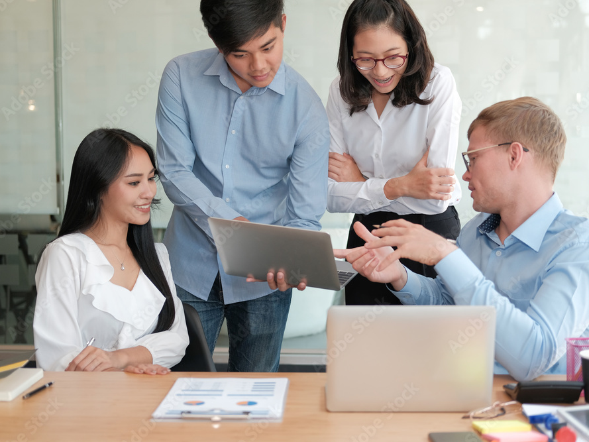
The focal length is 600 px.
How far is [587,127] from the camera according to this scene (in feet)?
11.6

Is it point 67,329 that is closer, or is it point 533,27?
point 67,329

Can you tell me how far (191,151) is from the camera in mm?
2214

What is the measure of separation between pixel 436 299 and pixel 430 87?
33.3 inches

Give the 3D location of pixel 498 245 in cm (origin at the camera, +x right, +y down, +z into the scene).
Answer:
(61, 7, 179)

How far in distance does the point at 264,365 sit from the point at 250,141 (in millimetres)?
853

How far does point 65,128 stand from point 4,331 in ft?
4.60

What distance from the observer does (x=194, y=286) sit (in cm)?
224

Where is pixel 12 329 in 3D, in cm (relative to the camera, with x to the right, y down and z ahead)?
(-185, 71, 393)

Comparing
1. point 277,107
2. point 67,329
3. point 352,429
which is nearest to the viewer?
point 352,429

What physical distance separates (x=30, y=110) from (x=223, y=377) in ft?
9.53

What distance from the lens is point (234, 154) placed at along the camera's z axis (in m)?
2.21

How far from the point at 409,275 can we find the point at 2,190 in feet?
9.84

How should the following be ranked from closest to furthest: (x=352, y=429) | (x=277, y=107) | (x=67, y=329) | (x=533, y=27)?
(x=352, y=429)
(x=67, y=329)
(x=277, y=107)
(x=533, y=27)

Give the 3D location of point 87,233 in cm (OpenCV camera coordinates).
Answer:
(-73, 4, 212)

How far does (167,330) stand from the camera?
2.00 m

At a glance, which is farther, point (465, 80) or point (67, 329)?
point (465, 80)

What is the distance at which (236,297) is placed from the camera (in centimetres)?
223

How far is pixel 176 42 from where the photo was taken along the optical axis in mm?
3640

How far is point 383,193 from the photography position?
2.27 metres

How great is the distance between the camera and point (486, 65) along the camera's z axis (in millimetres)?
3513

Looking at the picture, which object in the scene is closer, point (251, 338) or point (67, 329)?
point (67, 329)

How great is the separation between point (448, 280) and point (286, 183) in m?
0.99
